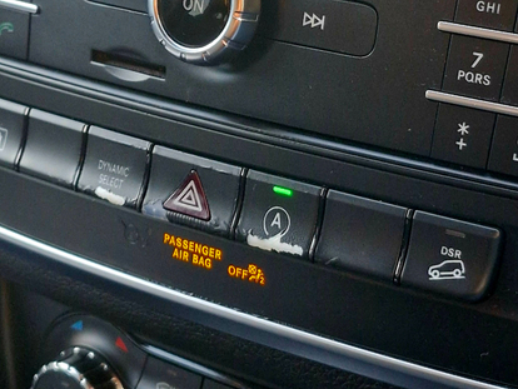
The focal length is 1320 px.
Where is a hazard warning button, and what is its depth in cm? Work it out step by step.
Location: (192, 190)
Endpoints: (150, 176), (235, 205)
Size in pixels = √((235 - 150)² + (205 - 176)²) = 90 px
True size ≈ 2.7 cm
Depth = focal length · true size / size in pixels = 1320 · 2.7 / 90 = 39.6 cm
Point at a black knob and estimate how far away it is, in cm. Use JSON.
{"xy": [204, 3], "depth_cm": 37.5}
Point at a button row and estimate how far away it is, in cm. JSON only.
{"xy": [242, 200], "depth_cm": 39.0}
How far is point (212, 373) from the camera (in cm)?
42.7
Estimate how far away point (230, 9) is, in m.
0.371
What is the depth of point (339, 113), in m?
0.373
